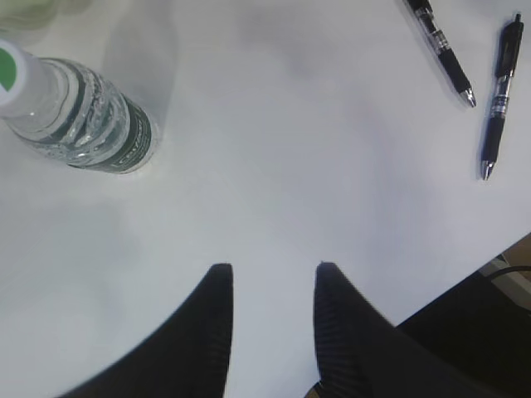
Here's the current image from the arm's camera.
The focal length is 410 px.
Suppose the bottle at pixel <63, 109> were carried across to the other side of the gripper. Would the gripper then be to the right of it, as the camera sees it?
Options: no | yes
=> no
Reading the camera's view from left to right, is the gripper reached before the bottle at pixel <63, 109>?
Options: yes | no
=> no
